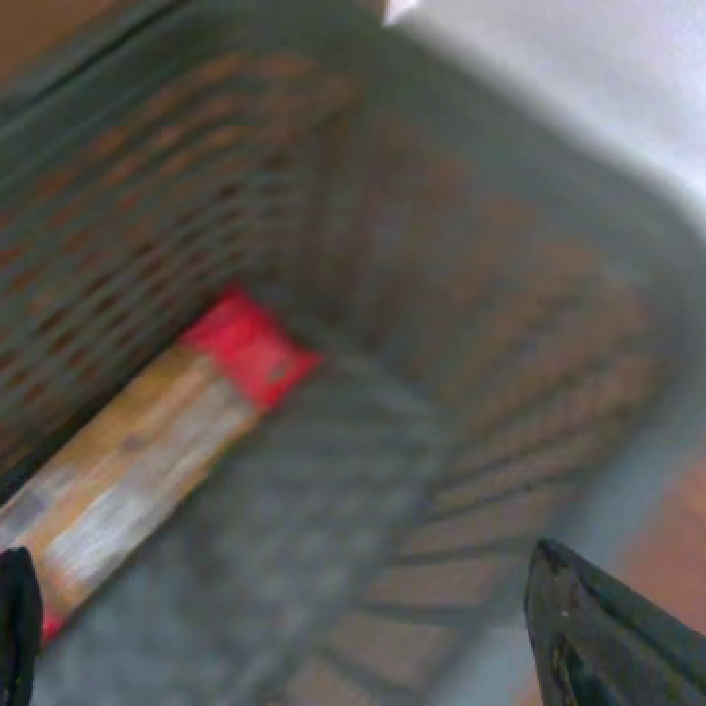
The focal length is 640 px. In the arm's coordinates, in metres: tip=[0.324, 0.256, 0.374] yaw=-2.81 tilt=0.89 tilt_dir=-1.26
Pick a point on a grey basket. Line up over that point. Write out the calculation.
Grey basket: at (244, 144)
Spot straight below the gripper: (270, 631)
Gap right in the picture ≈ -0.022 m
Gap up in the picture ≈ 0.268 m
Picture right, in the arm's axes = (cos(yaw), sin(yaw)) = (cos(-2.81), sin(-2.81)) = (-0.946, -0.326)
Picture up, in the arm's axes = (-sin(yaw), cos(yaw)) = (0.326, -0.946)
Move = gap right × picture right + gap up × picture up = -0.022 × (-0.946, -0.326) + 0.268 × (0.326, -0.946) = (0.108, -0.246) m
Target = tip + move = (0.324, 0.256) + (0.108, -0.246) = (0.432, 0.010) m
Distance to move = √(0.108² + (-0.246)²) = 0.269 m
Lined up already (within 0.02 m)? 0.269 ≥ 0.02, so no
